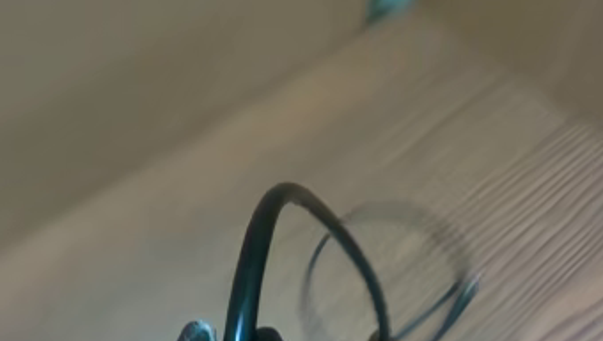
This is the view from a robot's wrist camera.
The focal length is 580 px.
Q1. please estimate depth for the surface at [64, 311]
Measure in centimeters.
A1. 52.7 centimeters

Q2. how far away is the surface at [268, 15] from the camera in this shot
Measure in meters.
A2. 0.606 meters

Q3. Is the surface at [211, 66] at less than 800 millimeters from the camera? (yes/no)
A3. Yes

